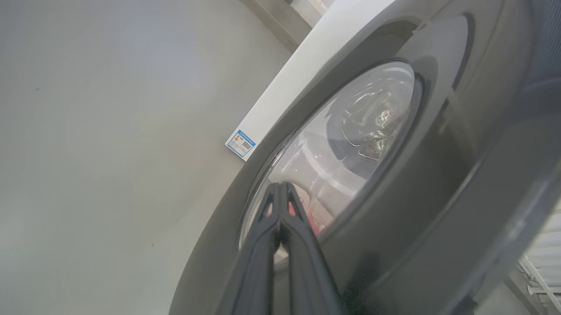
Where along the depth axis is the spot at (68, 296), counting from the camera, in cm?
41.3cm

